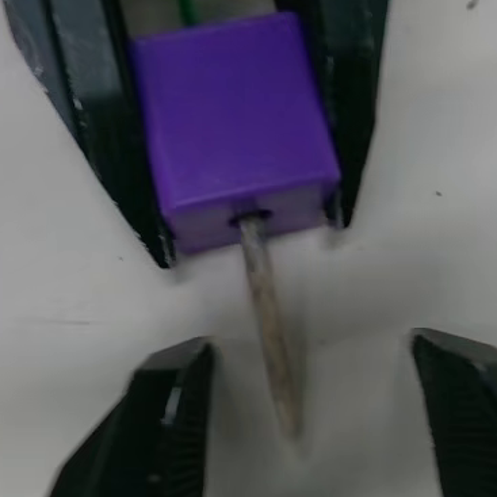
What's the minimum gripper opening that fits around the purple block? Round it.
3 cm
